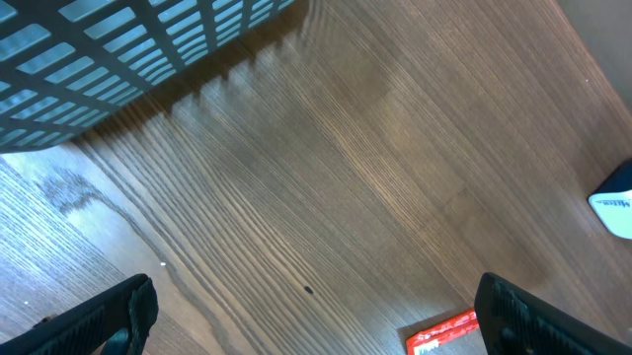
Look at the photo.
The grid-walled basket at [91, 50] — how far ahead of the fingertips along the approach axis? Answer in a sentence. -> To be level with the grid-walled basket, the gripper must still advance 122 millimeters.
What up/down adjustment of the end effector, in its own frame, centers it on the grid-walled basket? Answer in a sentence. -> In the eye-in-hand camera, the up/down gap between the gripper's aim and the grid-walled basket is 58 millimeters up.
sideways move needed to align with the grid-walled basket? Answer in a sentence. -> The lateral offset of the grid-walled basket from the gripper fingertips is 127 millimeters to the left.
